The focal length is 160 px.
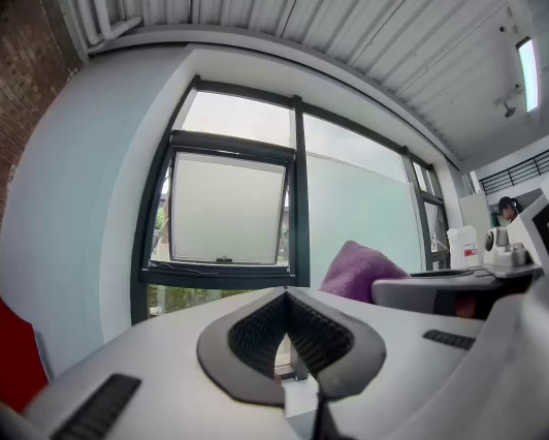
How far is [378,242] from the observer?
3.816 feet

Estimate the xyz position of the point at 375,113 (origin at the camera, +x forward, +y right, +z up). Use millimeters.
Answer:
(1245, 1049, 1129)

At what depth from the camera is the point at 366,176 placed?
4.194 ft

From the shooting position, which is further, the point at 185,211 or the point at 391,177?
the point at 391,177

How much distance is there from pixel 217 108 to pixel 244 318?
54.85 inches

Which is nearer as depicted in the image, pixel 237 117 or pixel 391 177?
pixel 237 117

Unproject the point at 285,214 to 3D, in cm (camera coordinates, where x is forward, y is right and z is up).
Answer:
(112.3, 7.8, 4.1)

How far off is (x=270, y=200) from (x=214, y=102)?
0.928m

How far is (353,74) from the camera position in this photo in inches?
38.61

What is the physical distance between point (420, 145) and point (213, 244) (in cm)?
281.5

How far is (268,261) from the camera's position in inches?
45.73

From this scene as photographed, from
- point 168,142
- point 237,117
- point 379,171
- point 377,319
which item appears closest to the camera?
point 377,319

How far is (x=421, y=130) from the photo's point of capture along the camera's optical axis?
137.3cm

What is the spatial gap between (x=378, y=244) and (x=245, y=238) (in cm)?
109.0

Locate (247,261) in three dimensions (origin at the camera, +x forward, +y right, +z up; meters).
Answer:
(1.124, -0.202, -0.307)

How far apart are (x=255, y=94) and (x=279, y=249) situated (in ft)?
4.336

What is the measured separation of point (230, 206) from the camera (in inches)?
41.50

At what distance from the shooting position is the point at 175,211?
3.198 feet

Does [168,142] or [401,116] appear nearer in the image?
[168,142]

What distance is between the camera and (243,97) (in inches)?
43.38

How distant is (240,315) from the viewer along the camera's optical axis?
0.236 feet

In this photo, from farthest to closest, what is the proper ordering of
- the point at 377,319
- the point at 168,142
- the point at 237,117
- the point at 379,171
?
the point at 379,171
the point at 237,117
the point at 168,142
the point at 377,319

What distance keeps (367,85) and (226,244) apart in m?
1.895
